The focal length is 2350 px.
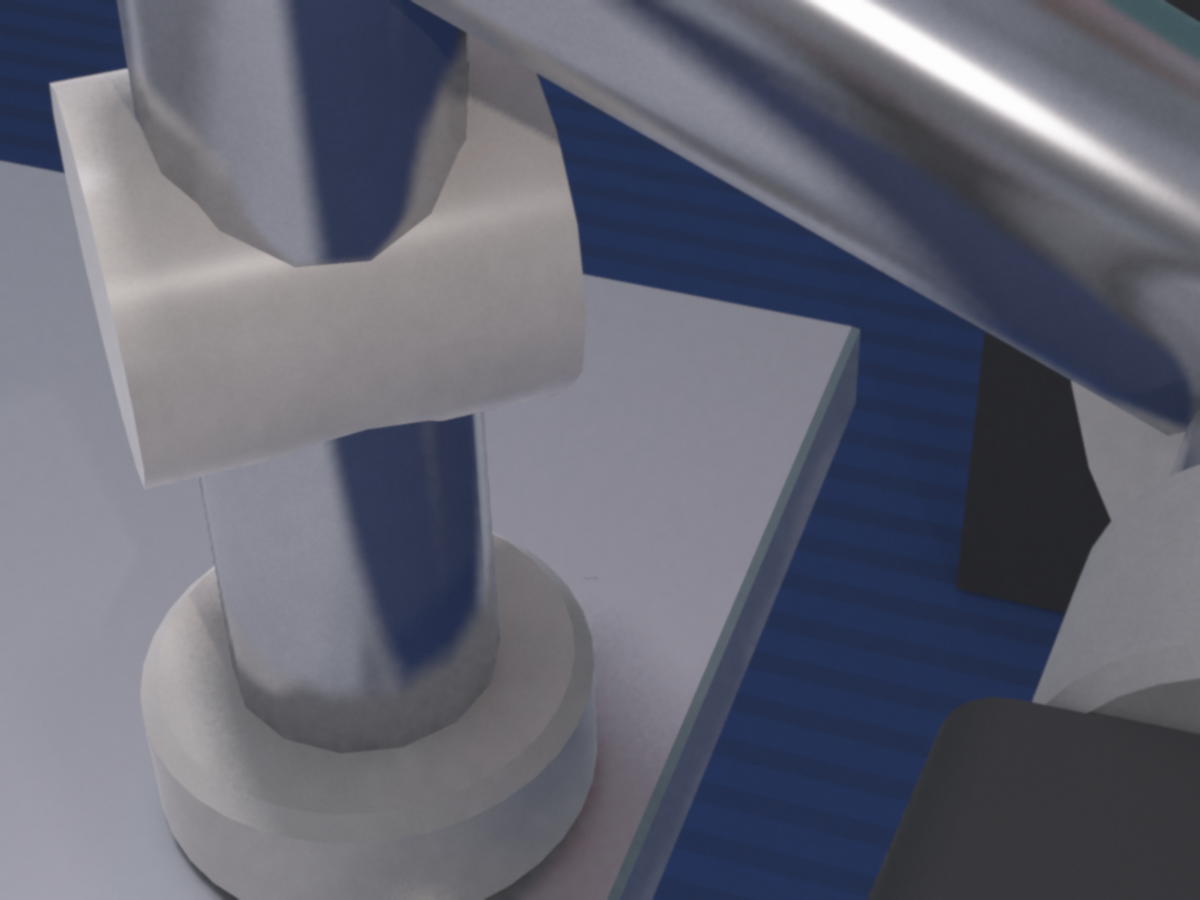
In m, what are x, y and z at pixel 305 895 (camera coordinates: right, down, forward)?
(-0.059, 0.090, 0.473)

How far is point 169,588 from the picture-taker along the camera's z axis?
1.834 ft

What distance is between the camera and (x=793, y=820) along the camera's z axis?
1.432 m

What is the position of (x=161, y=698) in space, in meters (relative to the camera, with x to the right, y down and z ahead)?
(-0.091, 0.051, 0.485)

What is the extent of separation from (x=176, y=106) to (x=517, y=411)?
0.246m

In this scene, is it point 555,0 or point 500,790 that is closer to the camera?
point 555,0

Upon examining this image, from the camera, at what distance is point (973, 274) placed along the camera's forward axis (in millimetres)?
341

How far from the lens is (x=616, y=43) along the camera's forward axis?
0.327m

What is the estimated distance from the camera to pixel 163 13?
1.155ft

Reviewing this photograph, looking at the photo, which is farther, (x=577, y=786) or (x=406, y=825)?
(x=577, y=786)

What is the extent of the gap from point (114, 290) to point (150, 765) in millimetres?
169

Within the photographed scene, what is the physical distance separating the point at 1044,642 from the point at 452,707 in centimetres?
111.4

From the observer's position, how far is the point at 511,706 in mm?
481

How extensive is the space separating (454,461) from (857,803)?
104.2 centimetres

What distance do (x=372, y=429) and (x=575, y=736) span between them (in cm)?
9.7

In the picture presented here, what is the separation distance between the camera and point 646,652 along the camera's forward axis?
540mm

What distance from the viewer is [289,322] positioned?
389 millimetres

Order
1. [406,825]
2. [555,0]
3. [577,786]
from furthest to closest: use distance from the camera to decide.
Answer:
[577,786] → [406,825] → [555,0]

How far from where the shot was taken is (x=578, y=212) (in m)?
1.912

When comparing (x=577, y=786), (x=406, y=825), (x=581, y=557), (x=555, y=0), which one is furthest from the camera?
(x=581, y=557)

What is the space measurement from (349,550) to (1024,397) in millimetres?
1061

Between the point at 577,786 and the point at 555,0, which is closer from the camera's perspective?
the point at 555,0

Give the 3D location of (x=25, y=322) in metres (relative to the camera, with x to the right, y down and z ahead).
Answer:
(-0.156, -0.035, 0.637)
